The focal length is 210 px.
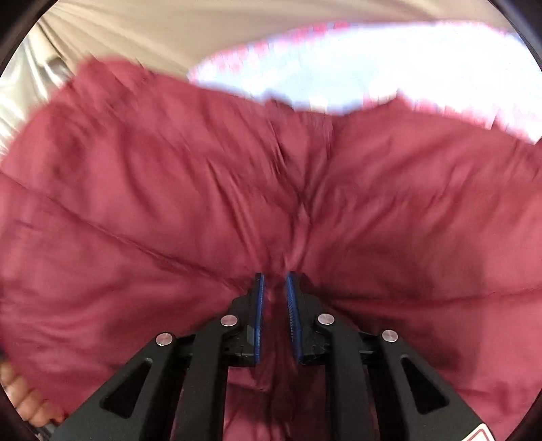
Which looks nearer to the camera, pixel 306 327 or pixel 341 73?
pixel 306 327

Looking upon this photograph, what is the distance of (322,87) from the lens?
0.269 m

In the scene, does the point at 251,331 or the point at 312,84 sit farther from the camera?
the point at 312,84

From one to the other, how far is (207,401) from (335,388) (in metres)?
0.035

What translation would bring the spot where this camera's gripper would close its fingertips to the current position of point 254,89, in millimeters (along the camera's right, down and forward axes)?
(-43, -340, 258)

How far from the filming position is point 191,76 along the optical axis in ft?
1.470

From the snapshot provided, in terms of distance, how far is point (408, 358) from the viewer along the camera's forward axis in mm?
51

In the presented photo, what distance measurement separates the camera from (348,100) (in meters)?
0.240

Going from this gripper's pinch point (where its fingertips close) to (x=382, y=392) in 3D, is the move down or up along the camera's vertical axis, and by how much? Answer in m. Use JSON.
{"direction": "down", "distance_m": 0.019}

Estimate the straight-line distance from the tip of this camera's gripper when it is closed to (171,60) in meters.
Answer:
0.680

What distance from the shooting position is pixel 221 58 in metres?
0.409

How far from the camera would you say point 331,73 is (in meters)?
0.260

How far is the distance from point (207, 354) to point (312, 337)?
0.039 metres

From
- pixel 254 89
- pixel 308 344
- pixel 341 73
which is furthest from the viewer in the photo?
pixel 254 89

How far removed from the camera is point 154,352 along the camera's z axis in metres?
0.055

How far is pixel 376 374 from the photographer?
57mm

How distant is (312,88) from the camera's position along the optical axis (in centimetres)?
28.1

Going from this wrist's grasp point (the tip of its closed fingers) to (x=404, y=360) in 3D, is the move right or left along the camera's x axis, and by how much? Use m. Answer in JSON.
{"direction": "right", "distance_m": 0.045}

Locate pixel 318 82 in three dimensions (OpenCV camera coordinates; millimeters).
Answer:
(72, -234, 274)

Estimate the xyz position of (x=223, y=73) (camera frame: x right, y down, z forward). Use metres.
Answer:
(-0.129, -0.398, 0.421)

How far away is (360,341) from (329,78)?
34.4 centimetres

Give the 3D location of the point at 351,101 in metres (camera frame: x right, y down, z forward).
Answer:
(0.108, -0.174, 0.237)

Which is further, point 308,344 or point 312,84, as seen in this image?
point 312,84

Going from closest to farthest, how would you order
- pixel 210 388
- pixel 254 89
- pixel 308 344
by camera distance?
pixel 210 388
pixel 308 344
pixel 254 89

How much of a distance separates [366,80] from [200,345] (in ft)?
1.107

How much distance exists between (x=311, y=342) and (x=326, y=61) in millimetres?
395

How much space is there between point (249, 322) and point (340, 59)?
0.382 metres
